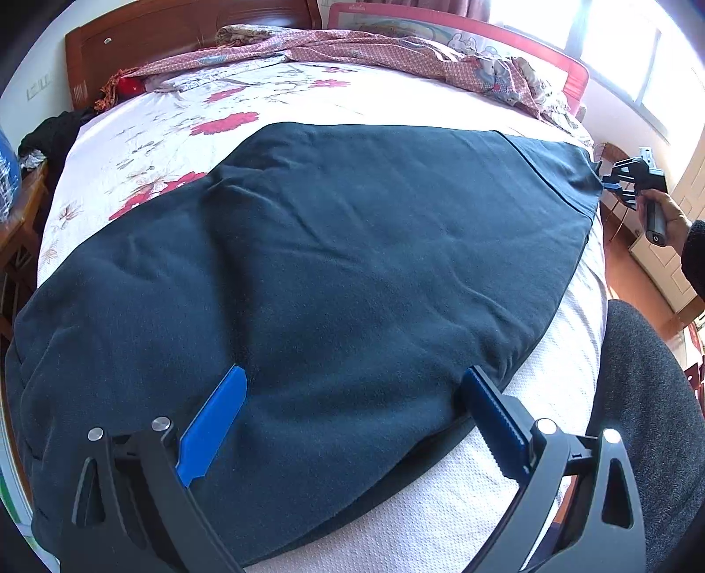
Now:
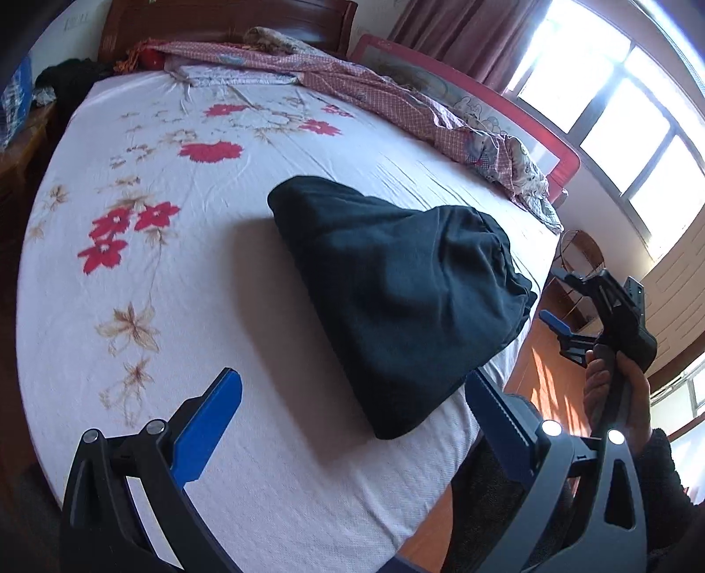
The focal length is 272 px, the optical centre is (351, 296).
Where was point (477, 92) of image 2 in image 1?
[465, 27]
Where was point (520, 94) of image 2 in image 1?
[505, 23]
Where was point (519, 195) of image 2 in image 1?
[543, 112]
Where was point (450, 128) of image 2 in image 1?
[456, 61]
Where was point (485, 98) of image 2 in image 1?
[475, 30]
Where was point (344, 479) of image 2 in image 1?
hidden
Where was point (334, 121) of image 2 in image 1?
[340, 77]
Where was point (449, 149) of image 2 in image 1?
[462, 80]
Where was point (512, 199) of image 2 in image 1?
[538, 117]
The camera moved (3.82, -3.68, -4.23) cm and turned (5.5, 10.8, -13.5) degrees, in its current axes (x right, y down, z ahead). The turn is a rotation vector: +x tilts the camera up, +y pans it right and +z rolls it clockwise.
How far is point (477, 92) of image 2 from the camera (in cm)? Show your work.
Same point in image 1: (465, 27)
Lens distortion: too large to triangulate
Depth ~ 106.1 cm
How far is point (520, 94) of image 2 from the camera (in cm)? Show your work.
Same point in image 1: (505, 23)
Lens distortion: too large to triangulate
Depth ~ 132.4 cm
